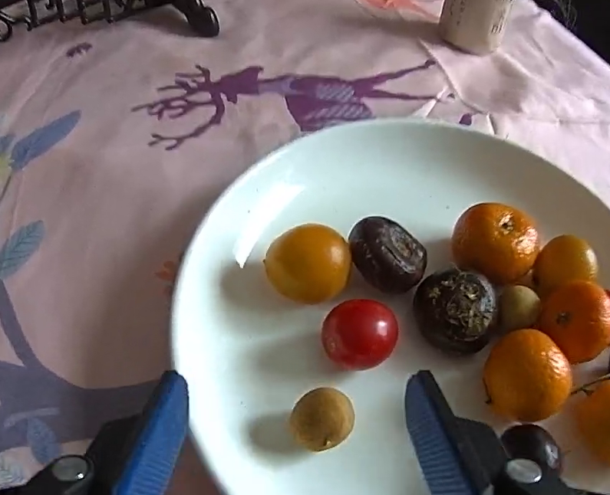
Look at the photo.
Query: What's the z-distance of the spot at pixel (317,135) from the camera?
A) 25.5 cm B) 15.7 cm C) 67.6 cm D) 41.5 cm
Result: A
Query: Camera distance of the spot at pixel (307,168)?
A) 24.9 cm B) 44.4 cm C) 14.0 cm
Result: A
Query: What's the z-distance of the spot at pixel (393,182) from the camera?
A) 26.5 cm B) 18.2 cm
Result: A
